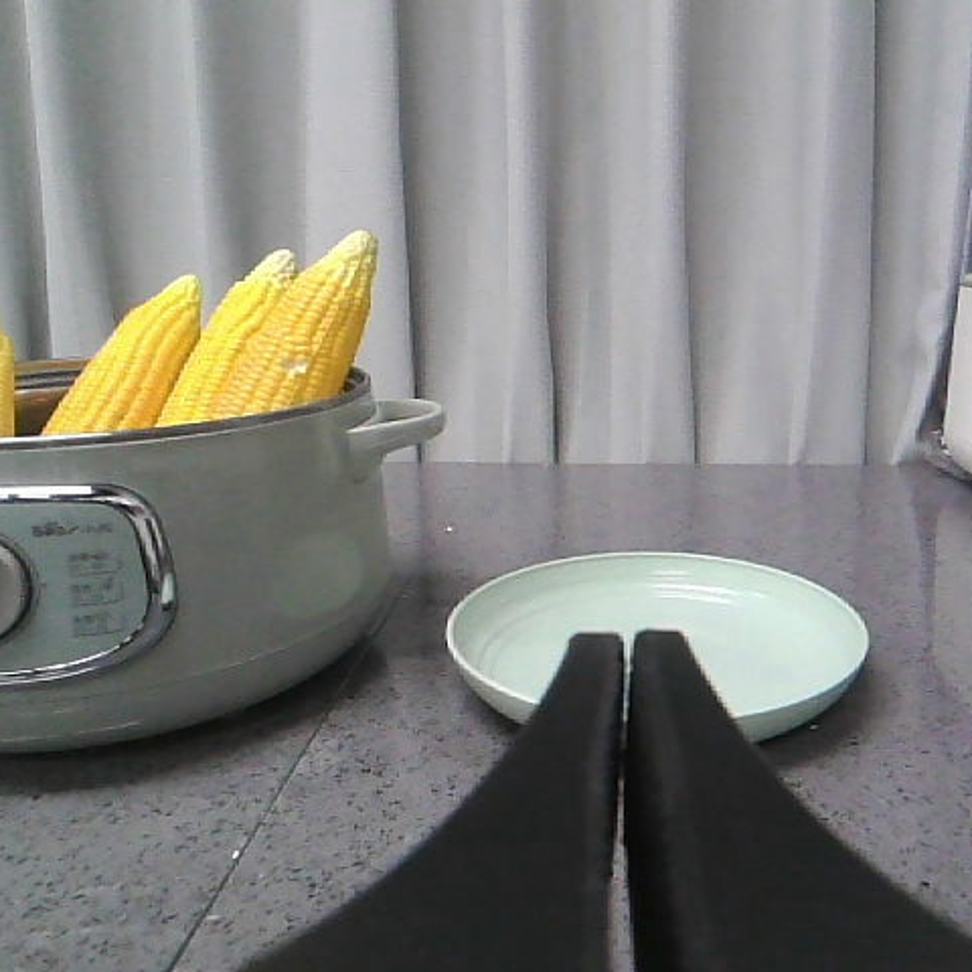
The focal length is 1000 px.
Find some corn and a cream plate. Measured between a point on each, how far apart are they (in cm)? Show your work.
Corn: pixel (118, 393), depth: about 51.8 cm
Cream plate: pixel (780, 646), depth: about 49.7 cm
Offset in the image plane: about 35.9 cm
Depth offset = 51.8 - 49.7 = 2.1 cm
Distance = sqrt(offset in the image plane^2 + depth offset^2) = sqrt(35.9^2 + 2.1^2) = 36.0 cm
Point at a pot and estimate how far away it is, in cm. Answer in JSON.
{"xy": [177, 572], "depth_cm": 39.0}
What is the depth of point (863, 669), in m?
0.505
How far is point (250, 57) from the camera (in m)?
0.856
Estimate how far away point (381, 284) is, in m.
0.882
